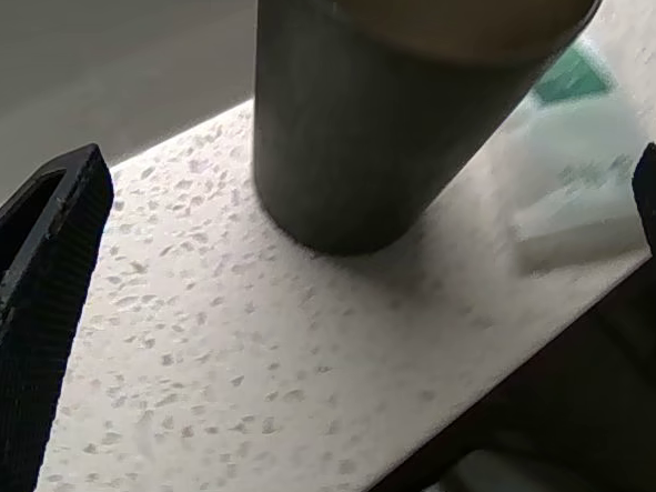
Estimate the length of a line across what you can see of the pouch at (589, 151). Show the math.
Real size ≈ 5.7 cm
Edge pixels: (493, 169), (650, 141)
Size in the image = √((650 - 493)² + (169 - 141)²) = 159 px
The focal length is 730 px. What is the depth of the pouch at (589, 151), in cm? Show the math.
Distance from the camera = focal length × real size / size in the image = 730 × 5.7 / 159 = 26.2 cm
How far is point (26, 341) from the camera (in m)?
0.089
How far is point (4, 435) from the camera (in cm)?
8.4
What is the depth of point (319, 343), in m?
0.224
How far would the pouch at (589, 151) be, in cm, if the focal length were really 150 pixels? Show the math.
Distance from the camera = focal length × real size / size in the image = 150 × 5.7 / 159 = 5.4 cm
